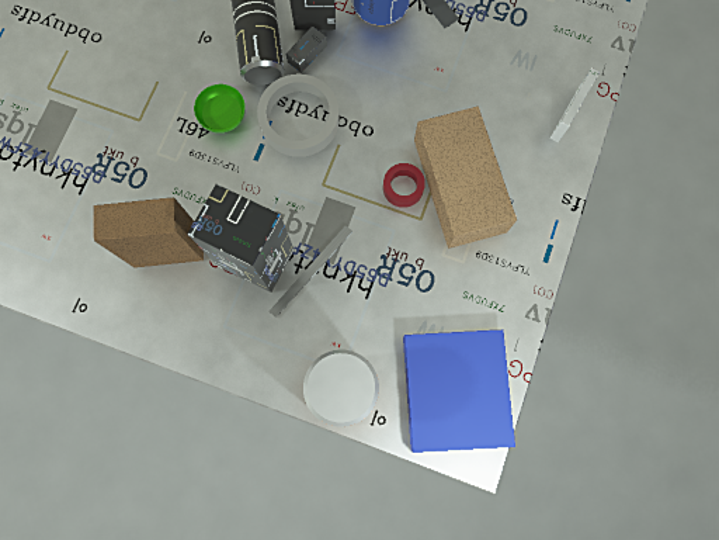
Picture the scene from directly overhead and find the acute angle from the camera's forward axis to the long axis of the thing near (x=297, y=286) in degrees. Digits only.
41
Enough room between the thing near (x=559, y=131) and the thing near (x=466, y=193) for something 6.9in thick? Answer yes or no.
no
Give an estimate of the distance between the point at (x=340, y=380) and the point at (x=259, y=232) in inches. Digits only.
6.4
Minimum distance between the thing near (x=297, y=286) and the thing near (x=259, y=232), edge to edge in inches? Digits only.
0.5
